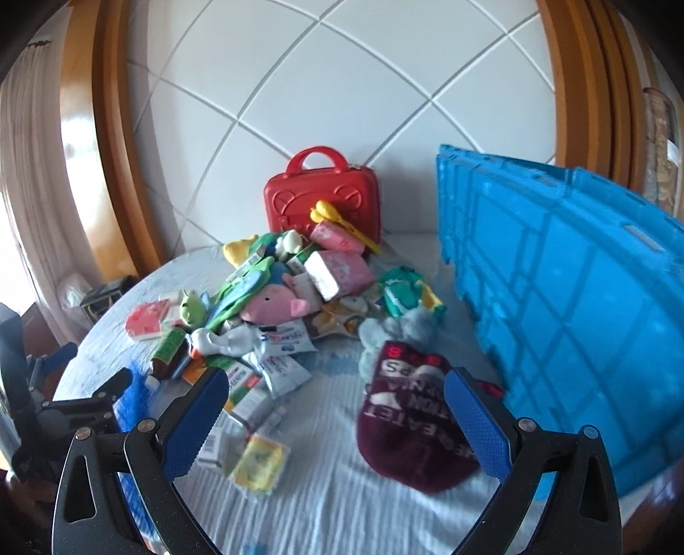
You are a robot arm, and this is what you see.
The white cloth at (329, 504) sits 229 millimeters from the camera.
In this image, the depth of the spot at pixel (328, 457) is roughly 283 millimeters.
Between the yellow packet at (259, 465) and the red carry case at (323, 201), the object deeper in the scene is the red carry case.
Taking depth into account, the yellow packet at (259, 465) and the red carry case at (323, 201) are 532 millimeters apart.
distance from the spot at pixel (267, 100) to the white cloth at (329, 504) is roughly 929 millimeters
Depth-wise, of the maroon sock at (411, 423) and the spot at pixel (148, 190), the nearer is the maroon sock at (411, 423).
